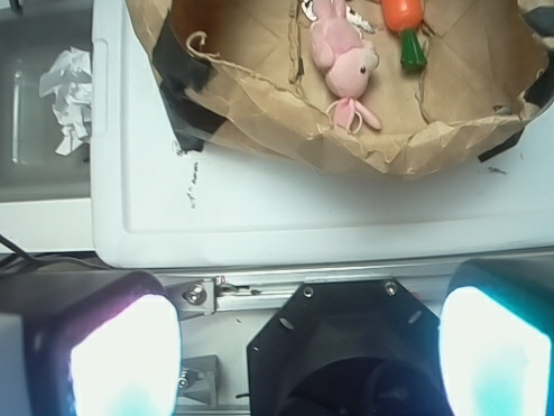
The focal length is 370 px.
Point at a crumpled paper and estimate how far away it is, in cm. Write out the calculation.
Pixel: (70, 95)
Edges: (65, 49), (65, 155)
Size in pixels = 155 - 49 = 106 px
True size: about 9.5 cm
Distance from the camera = focal length * true size / size in pixels = 370 * 9.5 / 106 = 33.2 cm
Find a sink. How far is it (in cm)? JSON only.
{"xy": [11, 169], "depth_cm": 33.8}
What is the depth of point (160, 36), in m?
0.174
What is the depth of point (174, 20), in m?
0.172
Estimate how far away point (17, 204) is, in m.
0.304
